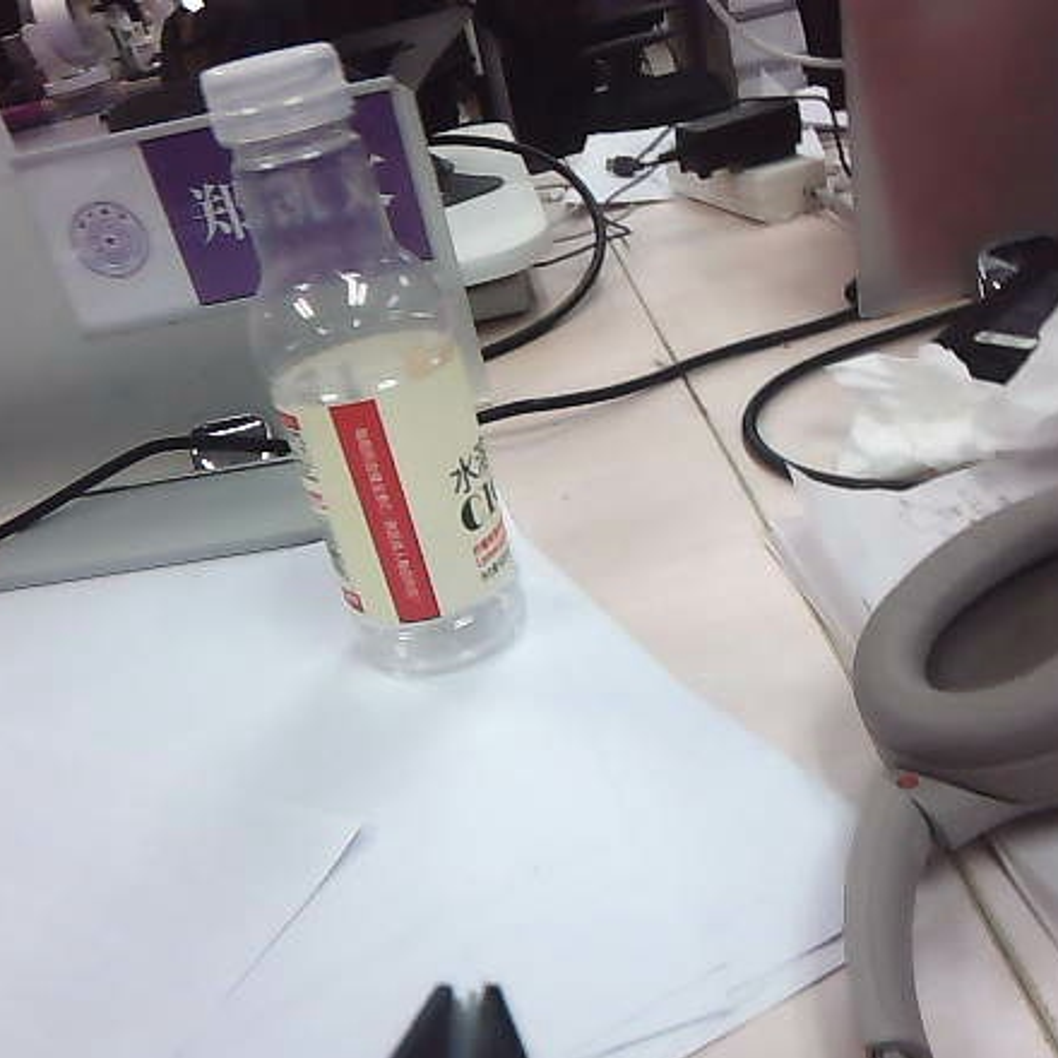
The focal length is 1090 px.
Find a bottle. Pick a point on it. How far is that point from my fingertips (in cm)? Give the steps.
Where the fingertips would meet: pixel (464, 999), depth ~ 9.6 cm
Bottle: pixel (352, 337), depth ~ 33.3 cm
Forward = object depth - fingertip depth = 33.3 - 9.6 = 23.7 cm
Right of the fingertips ~ -5.6 cm
Down from the fingertips ~ -10.9 cm
Total distance = sqrt(forward**2 + right**2 + down**2) = sqrt(23.7**2 + (-5.6)**2 + (-10.9)**2) = 26.7 cm
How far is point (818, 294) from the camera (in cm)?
64.4
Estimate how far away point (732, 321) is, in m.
0.634
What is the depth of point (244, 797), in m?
0.353
